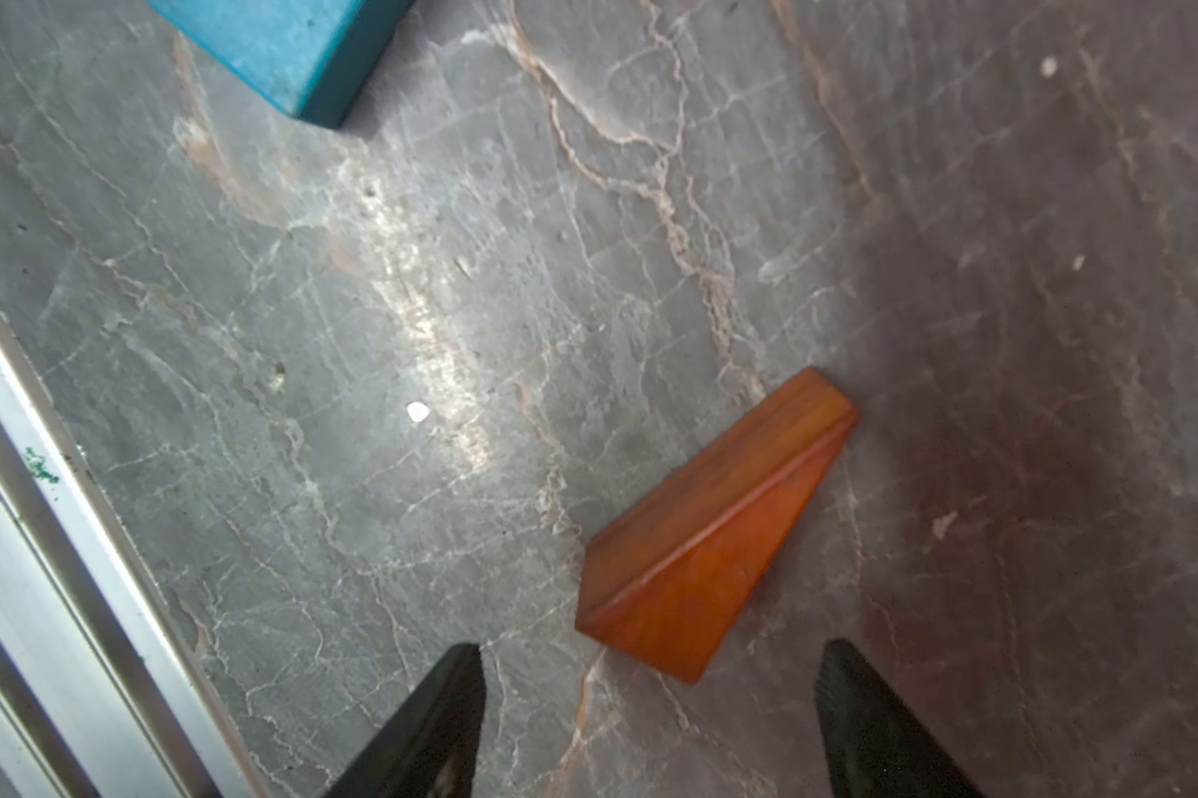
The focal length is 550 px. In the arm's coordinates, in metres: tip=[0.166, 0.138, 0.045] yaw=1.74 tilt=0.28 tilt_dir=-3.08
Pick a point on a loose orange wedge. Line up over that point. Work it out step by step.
Loose orange wedge: at (716, 535)
Spot straight below the gripper: (645, 649)
Error right in the image ≈ 0.013 m
Error up in the image ≈ 0.021 m
Image right, in the arm's axes = (cos(yaw), sin(yaw)) = (cos(1.74), sin(1.74)) = (-0.168, 0.986)
Image up, in the arm's axes = (-sin(yaw), cos(yaw)) = (-0.986, -0.168)
Move = error right × image right + error up × image up = 0.013 × (-0.168, 0.986) + 0.021 × (-0.986, -0.168) = (-0.023, 0.009) m
Goal = tip + move = (0.166, 0.138) + (-0.023, 0.009) = (0.143, 0.147) m
Length of the move = √((-0.023)² + 0.009²) = 0.025 m
Lined up already (within 0.02 m)? 0.025 ≥ 0.02, so no
